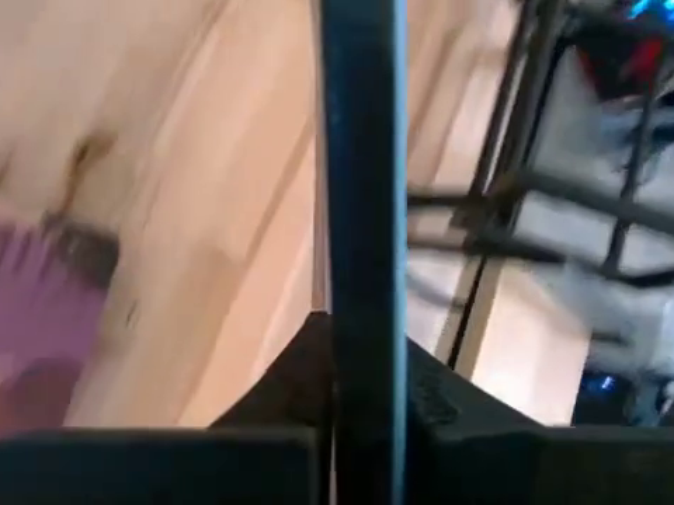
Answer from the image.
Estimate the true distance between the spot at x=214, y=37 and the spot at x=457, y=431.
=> 298 mm
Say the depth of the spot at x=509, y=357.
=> 315 mm
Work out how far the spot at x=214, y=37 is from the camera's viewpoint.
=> 289 mm
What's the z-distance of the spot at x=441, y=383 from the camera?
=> 70 mm
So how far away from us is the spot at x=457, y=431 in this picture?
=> 55 mm
